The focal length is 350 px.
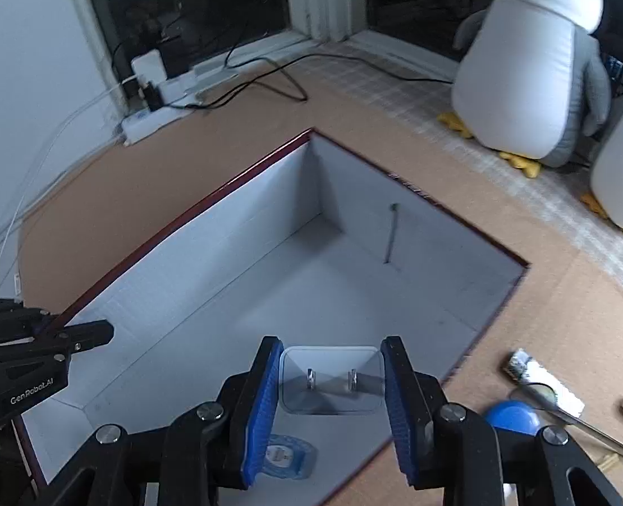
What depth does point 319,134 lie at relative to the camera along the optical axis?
25.6 centimetres

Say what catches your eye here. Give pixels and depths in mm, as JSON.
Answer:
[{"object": "open box", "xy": [273, 272], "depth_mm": 308}, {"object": "white charger", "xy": [332, 387], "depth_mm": 107}]

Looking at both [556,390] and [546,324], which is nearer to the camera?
[556,390]

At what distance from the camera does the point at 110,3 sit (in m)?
0.355

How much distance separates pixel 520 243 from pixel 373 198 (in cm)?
17.3

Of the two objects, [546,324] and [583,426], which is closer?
[583,426]

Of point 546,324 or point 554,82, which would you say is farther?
point 554,82

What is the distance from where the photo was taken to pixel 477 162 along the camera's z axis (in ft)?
1.223

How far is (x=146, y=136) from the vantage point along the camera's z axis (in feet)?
1.544

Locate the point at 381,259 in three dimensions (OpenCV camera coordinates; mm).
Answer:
(61, 6, 299)

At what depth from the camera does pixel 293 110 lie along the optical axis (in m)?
0.462

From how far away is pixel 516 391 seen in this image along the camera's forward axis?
0.222m

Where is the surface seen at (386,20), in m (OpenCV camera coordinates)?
(0.140, -0.459, 0.560)

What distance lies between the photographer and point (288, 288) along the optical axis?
29.8 centimetres

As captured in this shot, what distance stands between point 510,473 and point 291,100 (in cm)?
51.1

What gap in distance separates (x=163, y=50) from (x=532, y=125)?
522 millimetres

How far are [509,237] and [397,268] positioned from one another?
13.0cm

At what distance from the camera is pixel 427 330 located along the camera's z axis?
0.864ft
